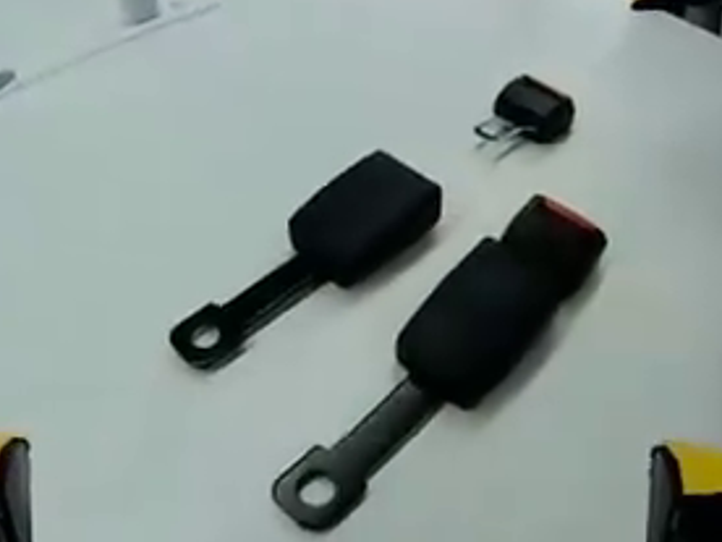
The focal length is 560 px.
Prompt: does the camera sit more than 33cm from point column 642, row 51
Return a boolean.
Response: True

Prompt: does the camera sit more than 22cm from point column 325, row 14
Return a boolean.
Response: True

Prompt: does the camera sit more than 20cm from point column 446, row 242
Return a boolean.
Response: True

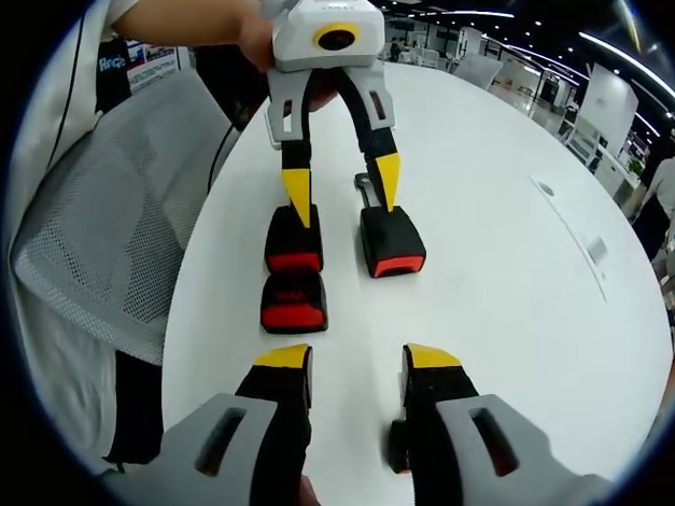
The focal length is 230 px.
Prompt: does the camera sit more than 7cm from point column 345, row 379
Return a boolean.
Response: True

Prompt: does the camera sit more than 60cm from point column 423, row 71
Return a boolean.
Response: True

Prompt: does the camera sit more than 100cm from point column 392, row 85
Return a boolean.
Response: False

